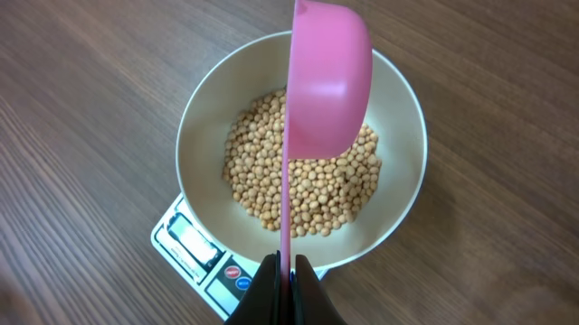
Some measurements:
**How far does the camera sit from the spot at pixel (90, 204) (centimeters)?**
About 32.1 cm from the camera.

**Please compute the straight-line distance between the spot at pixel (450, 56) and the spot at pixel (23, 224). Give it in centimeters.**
The distance is about 50.1 cm.

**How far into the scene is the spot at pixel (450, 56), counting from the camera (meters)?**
Close to 0.300 m.

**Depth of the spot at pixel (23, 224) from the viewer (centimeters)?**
Roughly 32.8 cm from the viewpoint.

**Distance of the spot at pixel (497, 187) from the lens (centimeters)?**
26.3 cm from the camera.

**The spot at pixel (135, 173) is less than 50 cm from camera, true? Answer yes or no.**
yes

